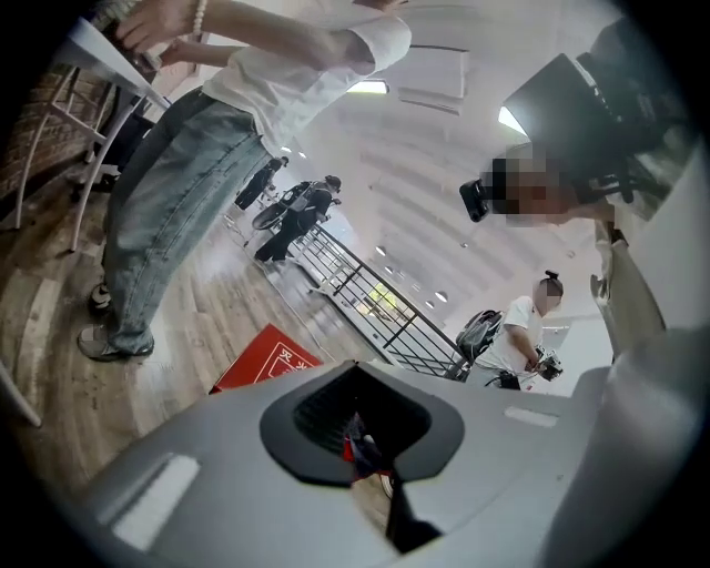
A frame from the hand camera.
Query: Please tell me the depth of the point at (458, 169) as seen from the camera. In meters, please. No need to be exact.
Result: Close to 2.46 m.
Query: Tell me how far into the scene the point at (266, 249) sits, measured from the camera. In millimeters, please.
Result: Looks like 2154 mm.
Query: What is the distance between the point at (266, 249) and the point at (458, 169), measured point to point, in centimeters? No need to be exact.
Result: It comes to 355 cm.
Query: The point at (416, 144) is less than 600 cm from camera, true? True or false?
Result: True
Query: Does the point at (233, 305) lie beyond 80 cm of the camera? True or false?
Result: True
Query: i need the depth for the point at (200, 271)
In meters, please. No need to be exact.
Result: Close to 0.98 m.
